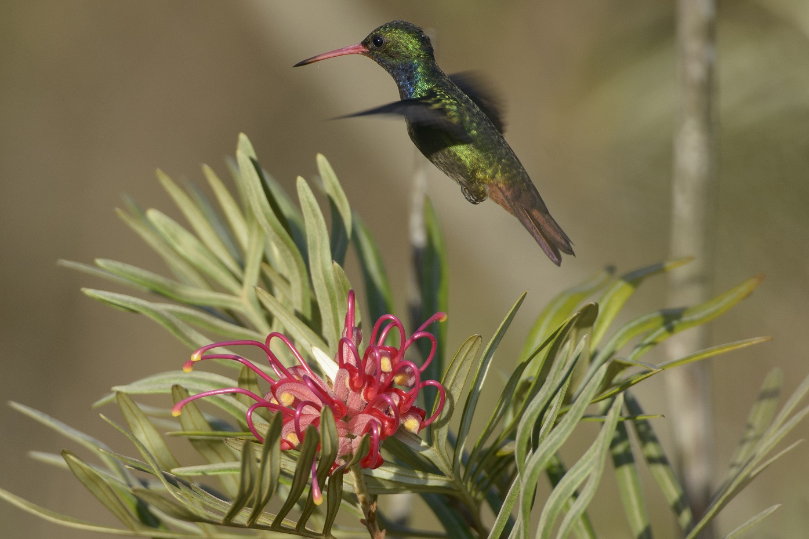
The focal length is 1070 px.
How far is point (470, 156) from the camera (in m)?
0.307
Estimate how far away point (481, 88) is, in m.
0.330
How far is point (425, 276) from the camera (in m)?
0.329
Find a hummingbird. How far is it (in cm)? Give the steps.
Location: (454, 127)
Opposite edges: (372, 32), (569, 253)
Apparent span = sqrt((569 - 372)^2 + (253 - 32)^2) = 296 px
Real span: about 8.3 cm
Distance = focal length * real span / apparent span = 1070 * 8.3 / 296 = 30.0 cm
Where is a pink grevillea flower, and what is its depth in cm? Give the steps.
Location: (351, 389)
Opposite edges: (174, 407), (438, 385)
Apparent span = sqrt((438 - 174)^2 + (407 - 385)^2) = 265 px
Real span: about 6.4 cm
Distance = focal length * real span / apparent span = 1070 * 6.4 / 265 = 25.8 cm
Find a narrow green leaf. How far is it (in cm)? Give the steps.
Location: (433, 291)
Opposite edges: (428, 197), (428, 409)
Apparent span = 409 - 197 = 212 px
Real span: about 6.5 cm
Distance = focal length * real span / apparent span = 1070 * 6.5 / 212 = 32.8 cm
